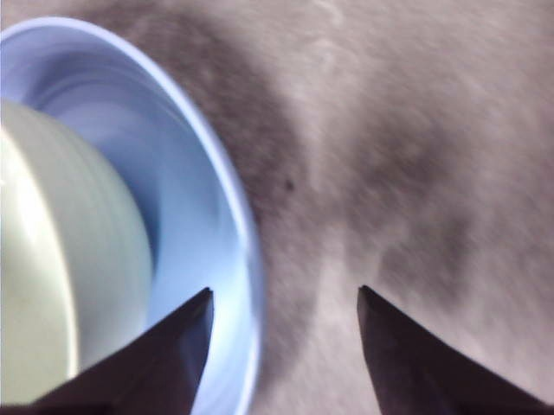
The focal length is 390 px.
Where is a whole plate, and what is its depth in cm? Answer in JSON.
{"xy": [67, 68], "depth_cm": 16.3}
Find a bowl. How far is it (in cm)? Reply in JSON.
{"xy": [78, 261], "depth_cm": 10.8}
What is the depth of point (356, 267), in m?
0.13
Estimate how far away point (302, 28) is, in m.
0.13
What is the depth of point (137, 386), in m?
0.07
